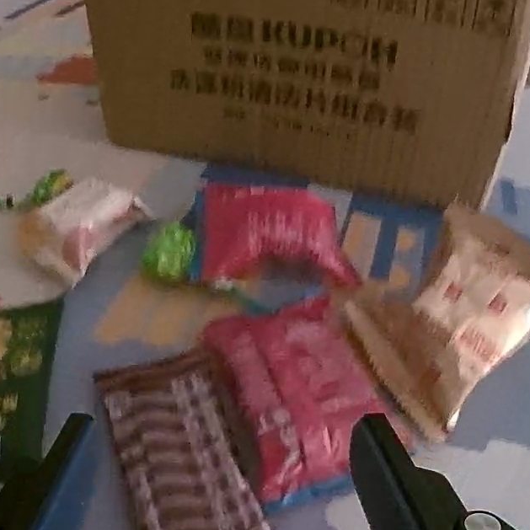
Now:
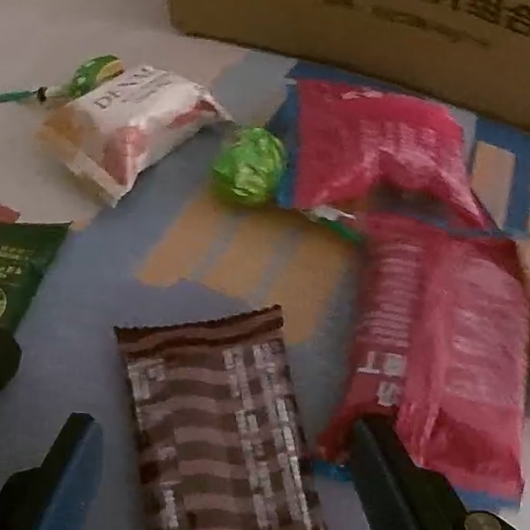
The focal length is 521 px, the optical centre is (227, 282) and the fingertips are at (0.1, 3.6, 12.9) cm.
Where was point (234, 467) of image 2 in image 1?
[186, 457]
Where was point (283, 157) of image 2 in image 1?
[193, 244]
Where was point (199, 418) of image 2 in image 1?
[158, 426]
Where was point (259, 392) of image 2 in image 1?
[197, 406]
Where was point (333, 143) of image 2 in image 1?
[228, 231]
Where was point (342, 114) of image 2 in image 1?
[234, 208]
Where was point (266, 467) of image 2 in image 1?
[208, 455]
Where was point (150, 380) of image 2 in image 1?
[121, 405]
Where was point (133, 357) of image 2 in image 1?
[107, 391]
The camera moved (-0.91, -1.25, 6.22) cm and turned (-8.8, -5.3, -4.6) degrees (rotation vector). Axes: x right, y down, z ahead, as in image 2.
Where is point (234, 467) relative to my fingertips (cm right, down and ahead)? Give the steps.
Same point in image 1: (186, 457)
Lens distortion: small
With the camera's turn undone = (186, 457) rotated by (8.8, 5.3, 4.6) degrees = (225, 369)
Parallax in y = 369 − 467 = -98 px
Pixels from centre = 369 − 282 = 87 px
Depth = (focal length × move down − pixels from centre × move ahead) / parallax = (521 × (-1.25) − 87 × 6.22) / (-98) = (-651.25 − 541.14) / (-98) = -1192.39 / (-98) = 12.2 cm
Right of the camera ≈ 0.2 cm
Down from the camera ≈ 4.5 cm
Offset = (right, down, depth) − fingertips = (0.2, 4.5, 12.2) − (0.1, 3.6, 12.9) = (0.1, 0.9, -0.7) cm
Between the fingers? yes
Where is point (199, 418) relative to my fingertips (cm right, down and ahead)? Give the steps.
Same point in image 1: (158, 426)
Lens distortion: small
With the camera's turn undone = (158, 426) rotated by (8.8, 5.3, 4.6) degrees = (200, 338)
Parallax in y = 338 − 418 = -80 px
Pixels from centre = 338 − 282 = 56 px
Depth = (focal length × move down − pixels from centre × move ahead) / parallax = (521 × (-1.25) − 56 × 6.22) / (-80) = (-651.25 − 348.32) / (-80) = -999.57 / (-80) = 12.5 cm
Right of the camera = (x − centre x) × depth / focal length = (199 − 227) × 12.5 / 521 = -0.7 cm
Down from the camera = (y − centre y) × depth / focal length = (418 − 282) × 12.5 / 521 = 3.3 cm
Offset = (right, down, depth) − fingertips = (-0.7, 3.3, 12.5) − (0.1, 3.6, 12.9) = (-0.8, -0.3, -0.4) cm
Between the fingers? yes
